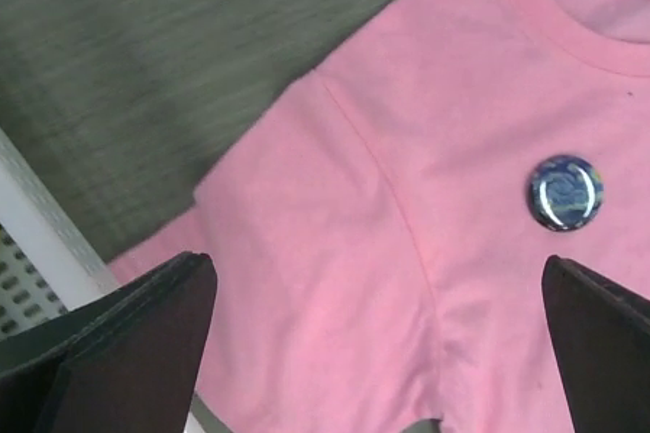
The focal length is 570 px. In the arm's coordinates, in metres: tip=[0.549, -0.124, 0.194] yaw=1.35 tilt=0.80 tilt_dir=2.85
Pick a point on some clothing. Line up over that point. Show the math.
Clothing: at (378, 246)
Where the gripper would land: (359, 200)
Error right in the image ≈ 0.010 m
Error up in the image ≈ -0.027 m
Image right, in the arm's axes = (cos(yaw), sin(yaw)) = (cos(1.35), sin(1.35)) = (0.219, 0.976)
Image up, in the arm's axes = (-sin(yaw), cos(yaw)) = (-0.976, 0.219)
Move = error right · image right + error up · image up = 0.010 · (0.219, 0.976) + (-0.027) · (-0.976, 0.219) = (0.029, 0.004) m
New position = tip + move = (0.549, -0.124) + (0.029, 0.004) = (0.578, -0.120) m
Distance to move = √(0.029² + 0.004²) = 0.029 m
Lined up before moving (within 0.02 m)? 0.029 ≥ 0.02, so no
